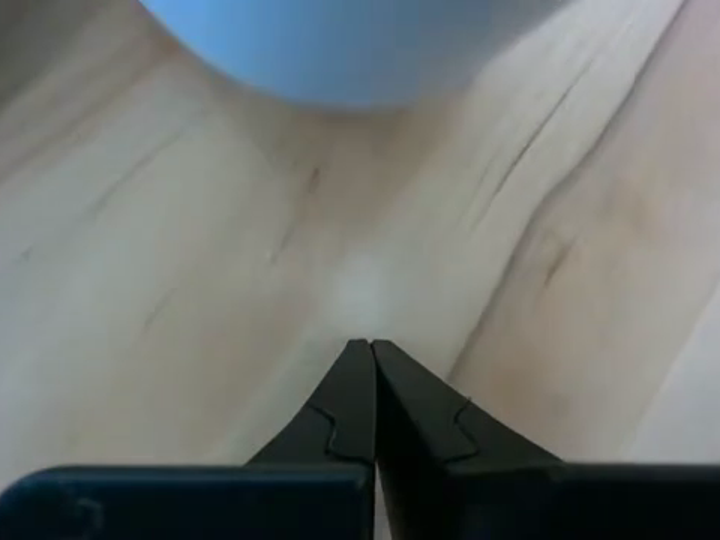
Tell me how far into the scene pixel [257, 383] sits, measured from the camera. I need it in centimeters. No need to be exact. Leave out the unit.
10

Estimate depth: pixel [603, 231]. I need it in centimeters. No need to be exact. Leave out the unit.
12

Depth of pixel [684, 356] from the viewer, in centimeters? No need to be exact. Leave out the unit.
13

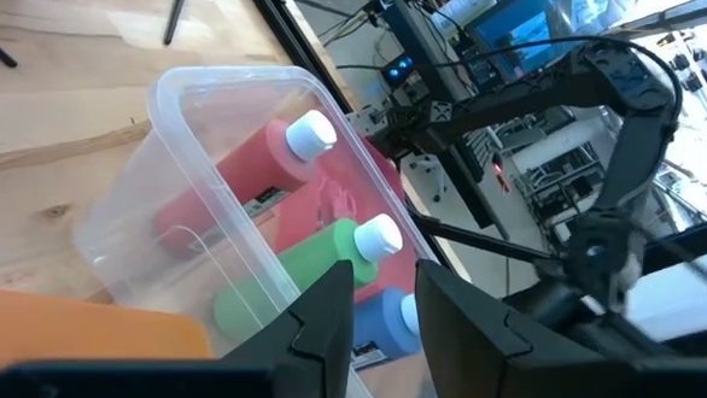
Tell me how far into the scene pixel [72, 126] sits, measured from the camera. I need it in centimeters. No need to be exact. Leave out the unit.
30

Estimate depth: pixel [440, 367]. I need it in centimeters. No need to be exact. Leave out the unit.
8

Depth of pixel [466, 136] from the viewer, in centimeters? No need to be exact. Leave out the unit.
111

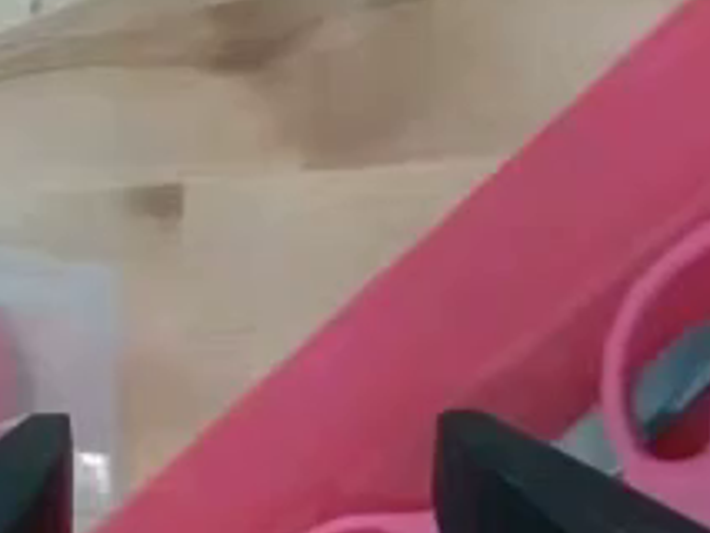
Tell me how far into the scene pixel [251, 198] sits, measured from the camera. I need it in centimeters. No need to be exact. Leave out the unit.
26

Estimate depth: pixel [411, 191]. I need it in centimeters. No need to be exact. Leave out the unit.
24

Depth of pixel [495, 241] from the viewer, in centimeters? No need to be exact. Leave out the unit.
19

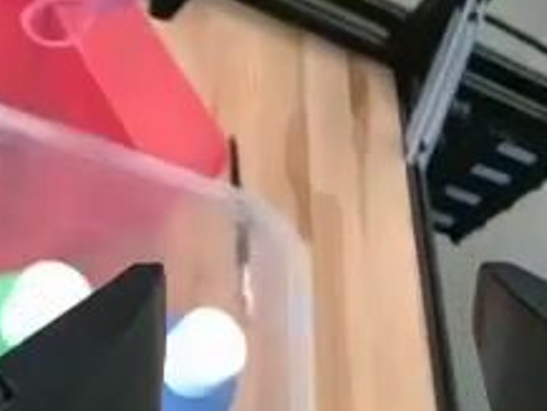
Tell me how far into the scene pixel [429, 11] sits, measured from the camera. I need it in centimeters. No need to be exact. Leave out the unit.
71

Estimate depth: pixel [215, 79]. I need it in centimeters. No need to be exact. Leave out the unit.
63

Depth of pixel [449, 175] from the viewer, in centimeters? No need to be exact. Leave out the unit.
85

